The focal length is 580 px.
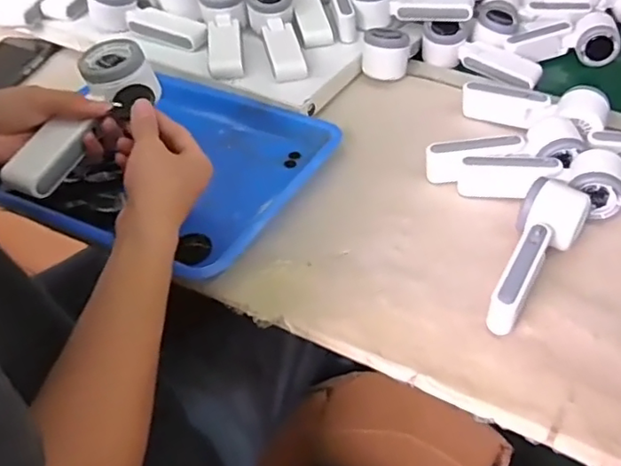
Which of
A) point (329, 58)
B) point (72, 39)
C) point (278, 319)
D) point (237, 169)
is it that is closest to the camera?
point (278, 319)

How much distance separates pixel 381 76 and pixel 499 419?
47.8 centimetres

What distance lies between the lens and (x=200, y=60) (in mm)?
766

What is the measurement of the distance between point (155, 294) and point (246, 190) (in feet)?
0.764

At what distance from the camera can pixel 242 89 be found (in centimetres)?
70.5

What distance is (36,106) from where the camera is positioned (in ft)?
1.814

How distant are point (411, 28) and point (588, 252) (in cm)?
41.7

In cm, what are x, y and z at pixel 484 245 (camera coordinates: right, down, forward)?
(17.0, 1.2, 54.1)

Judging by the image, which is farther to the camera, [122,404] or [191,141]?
[191,141]

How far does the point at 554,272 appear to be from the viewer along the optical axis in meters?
0.504

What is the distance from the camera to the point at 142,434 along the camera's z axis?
15.02 inches

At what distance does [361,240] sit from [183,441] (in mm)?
246

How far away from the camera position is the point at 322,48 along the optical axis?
2.479ft

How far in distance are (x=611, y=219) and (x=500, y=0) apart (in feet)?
1.389

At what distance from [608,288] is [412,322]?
185mm

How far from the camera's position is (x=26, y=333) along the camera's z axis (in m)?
0.413

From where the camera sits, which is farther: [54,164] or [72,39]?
[72,39]

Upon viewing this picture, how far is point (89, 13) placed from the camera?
0.826 meters

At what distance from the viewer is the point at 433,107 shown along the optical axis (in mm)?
710

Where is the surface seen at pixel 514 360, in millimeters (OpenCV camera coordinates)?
(167, 105, 452)

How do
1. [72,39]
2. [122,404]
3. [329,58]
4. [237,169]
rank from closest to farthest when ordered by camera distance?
1. [122,404]
2. [237,169]
3. [329,58]
4. [72,39]

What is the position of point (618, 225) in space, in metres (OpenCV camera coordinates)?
(0.310, -0.007, 0.541)

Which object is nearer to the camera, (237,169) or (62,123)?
(62,123)
